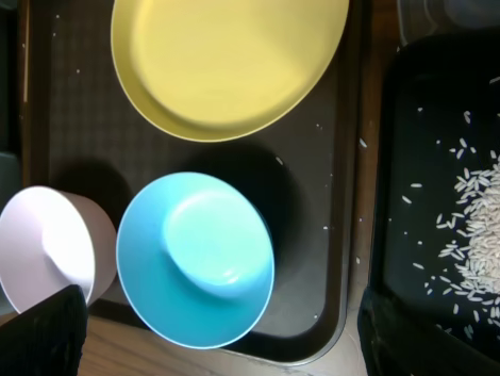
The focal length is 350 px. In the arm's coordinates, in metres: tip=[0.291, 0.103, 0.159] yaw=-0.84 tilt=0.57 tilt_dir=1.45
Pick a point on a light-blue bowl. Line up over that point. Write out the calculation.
Light-blue bowl: at (194, 238)
Where the gripper would land: (308, 236)
Gap right in the image ≈ -0.090 m
Gap up in the image ≈ -0.006 m
Image right, in the arm's axes = (cos(yaw), sin(yaw)) = (cos(-0.84), sin(-0.84)) = (0.667, -0.745)
Image up, in the arm's axes = (-sin(yaw), cos(yaw)) = (0.745, 0.667)
Move = gap right × image right + gap up × image up = -0.090 × (0.667, -0.745) + (-0.006) × (0.745, 0.667) = (-0.065, 0.063) m
Goal = tip + move = (0.291, 0.103) + (-0.065, 0.063) = (0.226, 0.166) m
Length of the move = √((-0.065)² + 0.063²) = 0.091 m
Lined up before the move (within 0.02 m)? 0.091 ≥ 0.02, so no
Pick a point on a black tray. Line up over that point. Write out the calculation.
Black tray: at (442, 70)
Where the gripper would land: (308, 236)
Gap right in the image ≈ 0.081 m
Gap up in the image ≈ 0.110 m
Image right, in the arm's axes = (cos(yaw), sin(yaw)) = (cos(-0.84), sin(-0.84)) = (0.667, -0.745)
Image up, in the arm's axes = (-sin(yaw), cos(yaw)) = (0.745, 0.667)
Move = gap right × image right + gap up × image up = 0.081 × (0.667, -0.745) + 0.110 × (0.745, 0.667) = (0.136, 0.013) m
Goal = tip + move = (0.291, 0.103) + (0.136, 0.013) = (0.427, 0.116) m
Length of the move = √(0.136² + 0.013²) = 0.137 m
Lined up before the move (within 0.02 m)? 0.137 ≥ 0.02, so no
